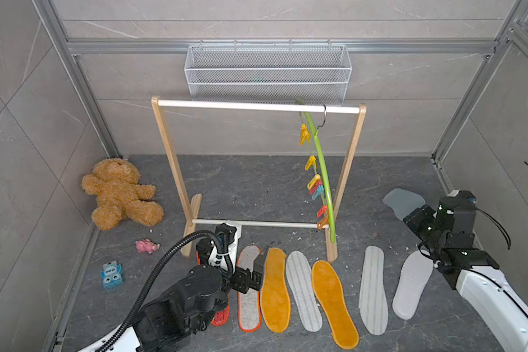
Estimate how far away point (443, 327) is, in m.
0.857
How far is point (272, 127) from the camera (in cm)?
116.2
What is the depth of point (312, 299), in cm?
89.3
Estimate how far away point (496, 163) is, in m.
0.979
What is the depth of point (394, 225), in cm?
104.9
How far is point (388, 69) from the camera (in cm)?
102.0
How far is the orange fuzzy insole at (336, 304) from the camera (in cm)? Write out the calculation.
Actual size: about 23.5 cm
Edges: (316, 261), (355, 348)
Size in pixels = sqrt((355 - 316)^2 + (348 - 261)^2) = 95 px
Focal length: about 340 px
Distance from the camera = focal length * actual size / size in pixels = 340 * 23.5 / 95 = 84.1 cm
